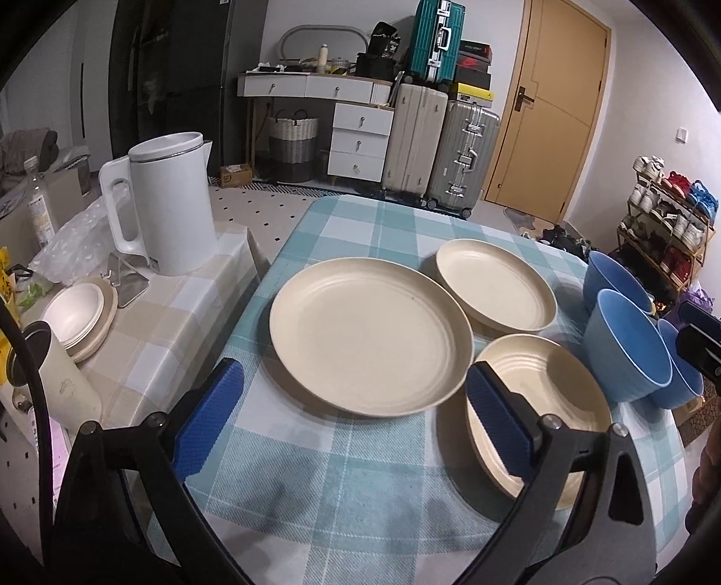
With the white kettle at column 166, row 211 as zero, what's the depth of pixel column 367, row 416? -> About -7.3 in
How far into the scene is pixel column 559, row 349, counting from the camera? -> About 13.1 in
